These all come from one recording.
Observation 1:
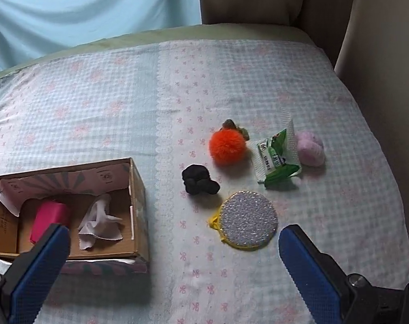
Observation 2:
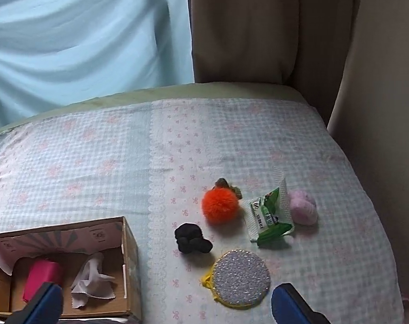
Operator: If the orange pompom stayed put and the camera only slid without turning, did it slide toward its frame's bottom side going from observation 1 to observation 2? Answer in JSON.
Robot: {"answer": "no"}
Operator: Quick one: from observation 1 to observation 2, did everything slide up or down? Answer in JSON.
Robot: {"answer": "down"}
